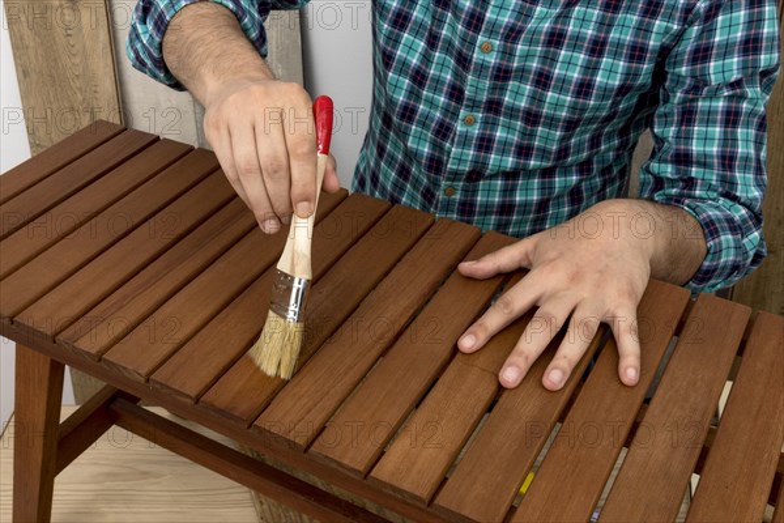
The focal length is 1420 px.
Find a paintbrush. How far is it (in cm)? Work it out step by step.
Pixel: (293, 275)
Endpoints: (272, 374), (327, 97)
Span in pixels = √((327 − 272)² + (374 − 97)²) = 282 px
Physical span ≈ 23.2 cm
Distance = focal length × physical span ÷ span in pixels = 1420 × 23.2 ÷ 282 = 116.8 cm
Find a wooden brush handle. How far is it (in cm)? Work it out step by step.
Pixel: (306, 225)
Endpoints: (294, 276), (328, 97)
Span in pixels = √((328 − 294)² + (276 − 97)²) = 182 px
Physical span ≈ 14.9 cm
Distance = focal length × physical span ÷ span in pixels = 1420 × 14.9 ÷ 182 = 116.3 cm
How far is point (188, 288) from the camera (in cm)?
126.1
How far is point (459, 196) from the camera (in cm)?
161.1
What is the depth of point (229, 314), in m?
1.232
